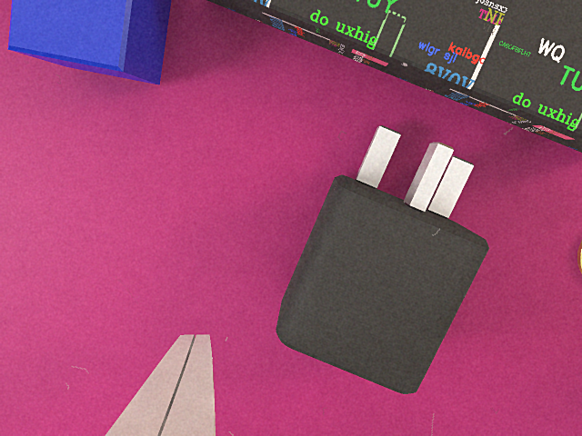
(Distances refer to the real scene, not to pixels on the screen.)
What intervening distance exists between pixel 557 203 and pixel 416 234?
2.32 inches

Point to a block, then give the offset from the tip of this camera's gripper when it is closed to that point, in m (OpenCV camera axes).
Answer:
[94,34], offset (-0.021, -0.076, -0.016)

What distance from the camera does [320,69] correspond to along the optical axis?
0.444 feet

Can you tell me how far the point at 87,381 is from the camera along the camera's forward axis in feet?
0.510

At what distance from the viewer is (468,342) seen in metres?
0.147

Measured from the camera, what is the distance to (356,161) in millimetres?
139

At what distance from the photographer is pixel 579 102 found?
11.1 cm

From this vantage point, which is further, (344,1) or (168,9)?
(168,9)

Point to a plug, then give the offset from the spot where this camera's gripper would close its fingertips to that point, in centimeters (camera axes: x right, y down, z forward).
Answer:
(384, 270), offset (4.8, -2.1, -1.5)

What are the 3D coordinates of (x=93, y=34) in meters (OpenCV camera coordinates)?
(-0.046, -0.043, 0.109)

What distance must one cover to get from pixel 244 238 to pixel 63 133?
64 mm

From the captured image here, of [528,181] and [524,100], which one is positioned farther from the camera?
[528,181]

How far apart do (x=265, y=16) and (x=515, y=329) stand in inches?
4.69

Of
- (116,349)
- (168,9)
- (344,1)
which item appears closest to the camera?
(344,1)

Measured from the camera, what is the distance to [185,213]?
0.473 feet

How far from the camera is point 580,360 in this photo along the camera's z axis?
0.146m

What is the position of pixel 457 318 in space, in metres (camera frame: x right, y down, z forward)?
(0.052, 0.031, 0.145)

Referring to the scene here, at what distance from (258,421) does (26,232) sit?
9.7 centimetres

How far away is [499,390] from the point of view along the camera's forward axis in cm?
14.9
